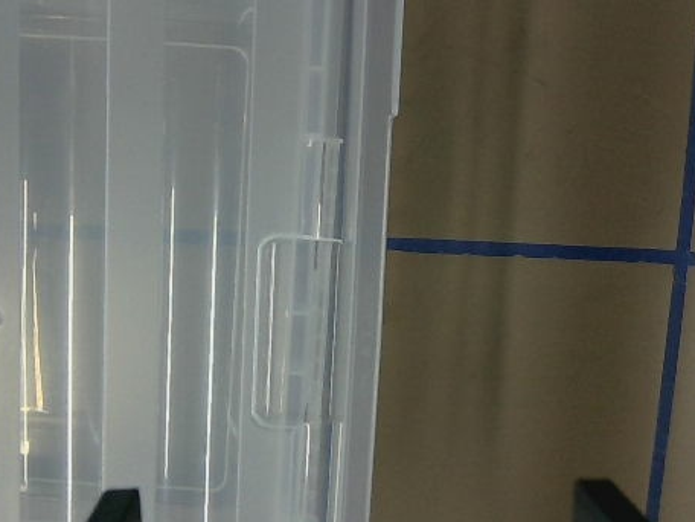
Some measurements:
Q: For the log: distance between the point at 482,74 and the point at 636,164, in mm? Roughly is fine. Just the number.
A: 124
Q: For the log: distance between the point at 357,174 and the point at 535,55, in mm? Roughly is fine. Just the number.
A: 244
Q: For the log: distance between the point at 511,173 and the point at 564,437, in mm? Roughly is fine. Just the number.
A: 193
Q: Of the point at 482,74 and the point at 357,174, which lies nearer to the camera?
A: point at 357,174
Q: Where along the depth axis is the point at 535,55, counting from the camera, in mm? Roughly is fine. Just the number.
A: 483
